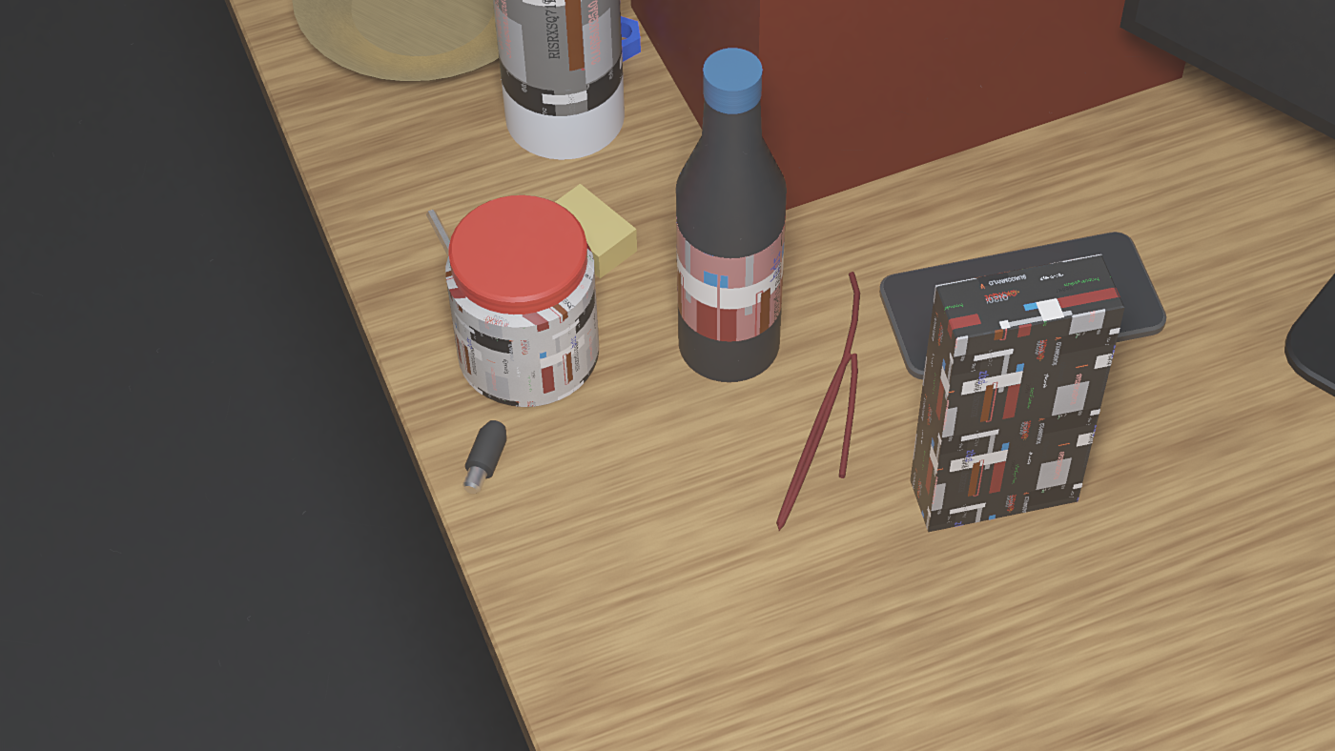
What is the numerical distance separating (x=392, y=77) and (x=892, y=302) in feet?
1.160

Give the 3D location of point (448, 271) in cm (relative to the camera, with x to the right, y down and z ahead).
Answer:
(-12.2, -5.8, 128.7)

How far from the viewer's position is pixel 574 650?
1.239 m

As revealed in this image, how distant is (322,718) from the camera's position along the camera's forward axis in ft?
6.464

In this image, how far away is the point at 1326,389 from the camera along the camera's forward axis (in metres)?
1.328

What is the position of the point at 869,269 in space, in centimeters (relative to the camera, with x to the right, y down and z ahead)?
(12.2, -6.4, 139.0)

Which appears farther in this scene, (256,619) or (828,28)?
(256,619)

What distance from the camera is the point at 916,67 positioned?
1.361 m

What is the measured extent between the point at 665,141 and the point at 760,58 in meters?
0.166

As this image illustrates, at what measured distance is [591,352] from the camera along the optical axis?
1.326m

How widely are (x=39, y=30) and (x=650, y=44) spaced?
1.168m

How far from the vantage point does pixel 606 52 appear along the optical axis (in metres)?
1.388

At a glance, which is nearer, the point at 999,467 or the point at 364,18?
the point at 999,467

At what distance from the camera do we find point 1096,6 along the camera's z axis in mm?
1385

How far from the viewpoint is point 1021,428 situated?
47.81 inches

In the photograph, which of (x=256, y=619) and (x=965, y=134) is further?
(x=256, y=619)

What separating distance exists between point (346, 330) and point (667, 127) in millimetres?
823
